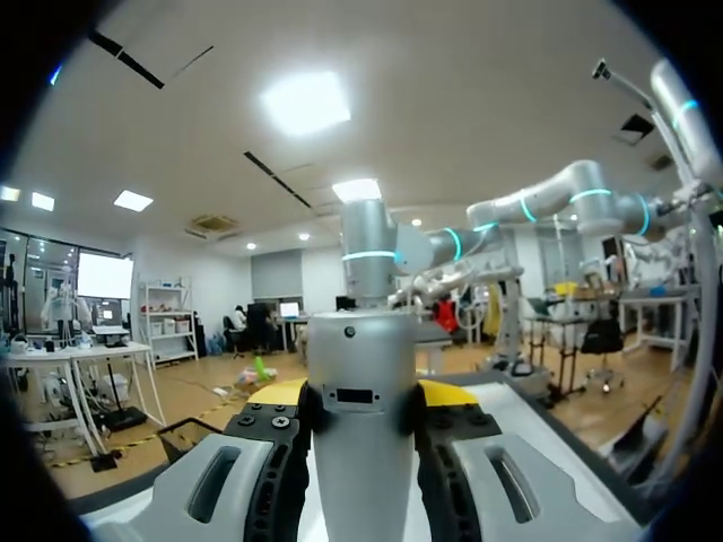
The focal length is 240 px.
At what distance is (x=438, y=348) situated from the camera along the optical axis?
4.835ft

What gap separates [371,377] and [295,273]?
5.506 metres

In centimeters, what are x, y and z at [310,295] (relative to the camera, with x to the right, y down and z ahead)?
(-127.0, 35.7, 523.4)

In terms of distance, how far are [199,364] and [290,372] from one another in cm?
192.9

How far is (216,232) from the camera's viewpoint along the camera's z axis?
4.066 meters

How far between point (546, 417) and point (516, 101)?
2418 millimetres

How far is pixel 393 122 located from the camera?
193.2cm

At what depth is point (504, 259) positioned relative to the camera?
6.403 ft

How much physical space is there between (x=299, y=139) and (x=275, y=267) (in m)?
3.863

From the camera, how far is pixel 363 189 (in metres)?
3.221

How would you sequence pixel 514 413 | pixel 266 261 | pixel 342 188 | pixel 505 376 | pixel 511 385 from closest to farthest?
pixel 514 413 → pixel 511 385 → pixel 505 376 → pixel 342 188 → pixel 266 261

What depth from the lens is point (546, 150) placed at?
2039mm

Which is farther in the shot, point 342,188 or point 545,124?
point 342,188

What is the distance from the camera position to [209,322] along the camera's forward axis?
14.486 feet

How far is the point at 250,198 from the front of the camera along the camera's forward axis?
3.059 m

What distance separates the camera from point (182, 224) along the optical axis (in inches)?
131.00

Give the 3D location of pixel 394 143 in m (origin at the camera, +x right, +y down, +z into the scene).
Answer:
(0.298, -1.461, 2.280)

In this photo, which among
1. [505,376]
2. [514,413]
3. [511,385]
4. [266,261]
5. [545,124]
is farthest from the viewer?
[266,261]

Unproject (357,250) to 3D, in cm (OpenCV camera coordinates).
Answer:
(-1.7, -5.2, 42.6)

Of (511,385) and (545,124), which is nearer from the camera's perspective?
(511,385)

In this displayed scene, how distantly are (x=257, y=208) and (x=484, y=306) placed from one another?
15.145 ft

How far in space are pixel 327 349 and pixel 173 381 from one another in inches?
149.85
